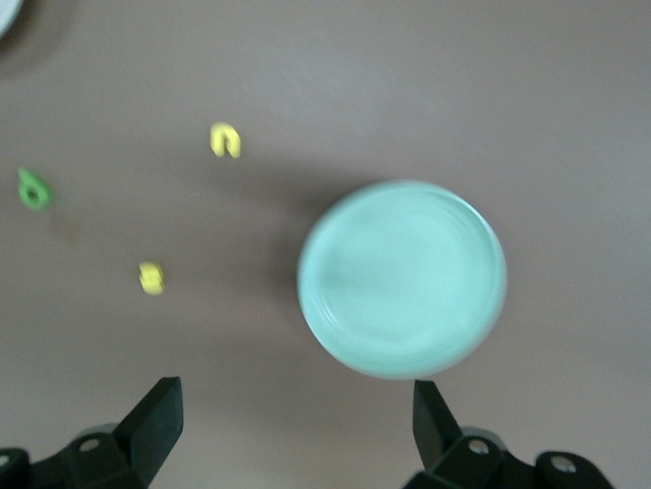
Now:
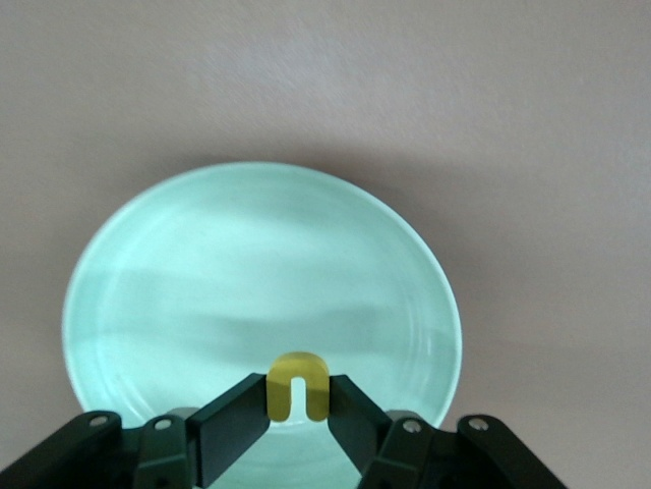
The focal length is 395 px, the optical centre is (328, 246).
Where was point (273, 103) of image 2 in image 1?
[419, 153]
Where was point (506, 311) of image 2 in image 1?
[526, 268]
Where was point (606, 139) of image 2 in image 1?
[582, 180]
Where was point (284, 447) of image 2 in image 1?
[397, 341]
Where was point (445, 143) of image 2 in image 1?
[502, 178]
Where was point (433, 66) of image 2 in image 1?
[500, 140]
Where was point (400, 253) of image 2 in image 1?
[476, 232]
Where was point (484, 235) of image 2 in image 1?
[518, 226]
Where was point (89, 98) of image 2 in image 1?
[326, 144]
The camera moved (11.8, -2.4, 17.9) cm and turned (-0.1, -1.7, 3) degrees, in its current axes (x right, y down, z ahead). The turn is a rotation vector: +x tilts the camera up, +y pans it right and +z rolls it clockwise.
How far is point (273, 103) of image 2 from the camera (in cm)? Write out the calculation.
Same point in image 1: (419, 153)
Lens distortion: small
Without the rotation = (419, 153) rotated by (0.1, 1.7, -3) degrees = (426, 147)
Parallax in x = 426 - 273 = 153 px
Pixels from centre = 426 - 328 = 98 px
Depth = (focal length · move right - pixels from centre · move ahead) / parallax = (395 · 11.8 - 98 · 17.9) / 153 = (4661 - 1754.2) / 153 = 2906.8 / 153 = 19.0 cm
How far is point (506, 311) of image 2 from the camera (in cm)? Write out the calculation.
Same point in image 1: (526, 268)
Lens distortion: small
Without the rotation = (526, 268) rotated by (0.1, 1.7, -3) degrees = (542, 257)
Parallax in y = 257 - 311 = -54 px
Pixels from centre = 257 - 246 = 11 px
Depth = (focal length · move down - pixels from centre · move ahead) / parallax = (395 · (-2.4) - 11 · 17.9) / (-54) = (-948 - 196.9) / (-54) = -1144.9 / (-54) = 21.2 cm
